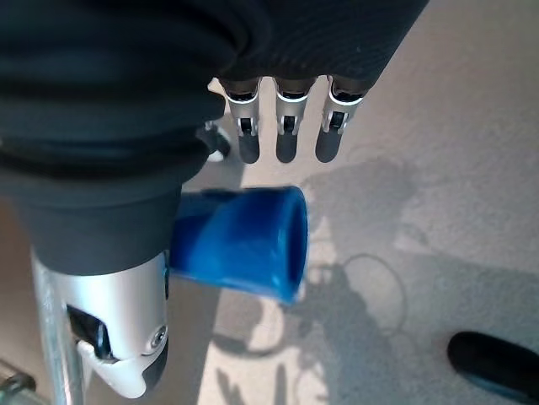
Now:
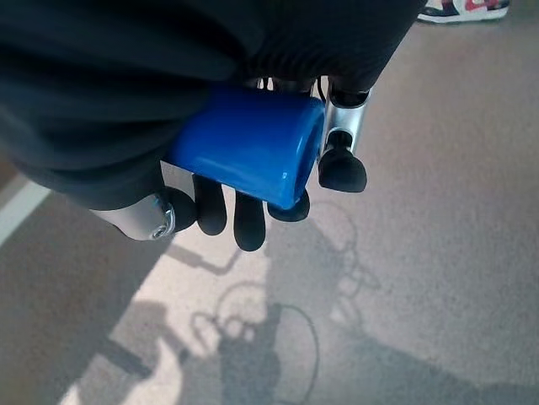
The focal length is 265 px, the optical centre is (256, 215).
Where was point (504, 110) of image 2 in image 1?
[503, 3]
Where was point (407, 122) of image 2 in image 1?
[406, 57]
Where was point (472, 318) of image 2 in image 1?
[514, 227]
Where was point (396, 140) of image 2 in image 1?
[399, 80]
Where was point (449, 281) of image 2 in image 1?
[485, 200]
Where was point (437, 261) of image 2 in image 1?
[470, 186]
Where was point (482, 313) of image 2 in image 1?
[524, 219]
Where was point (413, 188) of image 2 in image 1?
[429, 123]
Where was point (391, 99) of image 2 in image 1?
hidden
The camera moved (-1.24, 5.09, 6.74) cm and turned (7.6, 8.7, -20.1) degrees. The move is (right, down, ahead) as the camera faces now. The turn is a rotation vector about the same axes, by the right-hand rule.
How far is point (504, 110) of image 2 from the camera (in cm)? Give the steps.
In image 1: (503, 3)
Lens distortion: too large to triangulate
Depth by eye ≈ 52.7 cm
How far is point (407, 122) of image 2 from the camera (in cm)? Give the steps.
In image 1: (406, 57)
Lens distortion: small
Without the rotation = (406, 57) rotated by (-7.6, -8.7, 20.1) degrees = (384, 156)
Parallax in y = 156 - 122 = 34 px
Pixels from centre = 156 - 215 = -59 px
Depth = (focal length * move down - pixels from centre * move ahead) / parallax = (265 * 5.09 - (-59) * 6.74) / 34 = (1348.85 - (-397.66)) / 34 = 1746.51 / 34 = 51.4 cm
